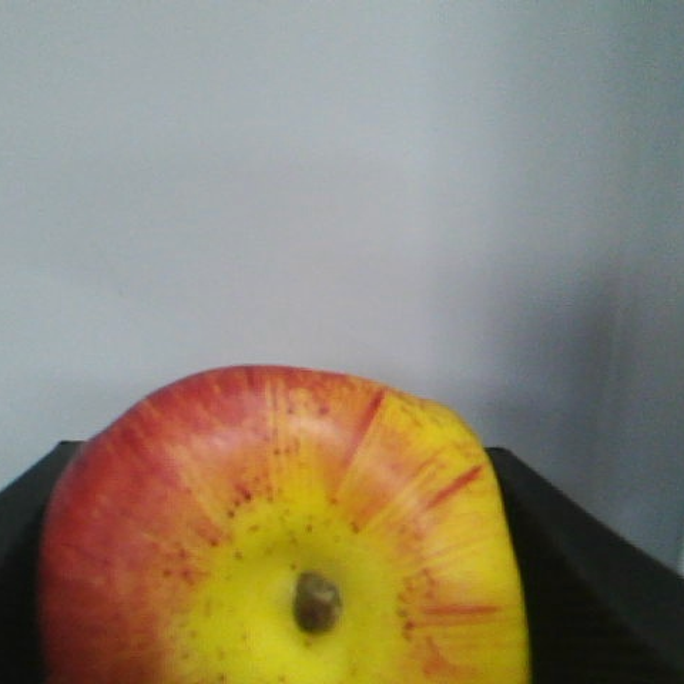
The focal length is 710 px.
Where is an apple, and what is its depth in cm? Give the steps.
Pixel: (275, 523)
Edges: (44, 525), (506, 525)
Span in pixels = 506 - 44 = 462 px
True span ≈ 5.7 cm
Distance = focal length · true span / span in pixels = 710 · 5.7 / 462 = 8.8 cm
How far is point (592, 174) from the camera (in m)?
0.133
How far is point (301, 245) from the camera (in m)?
0.147
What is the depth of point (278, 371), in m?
0.098
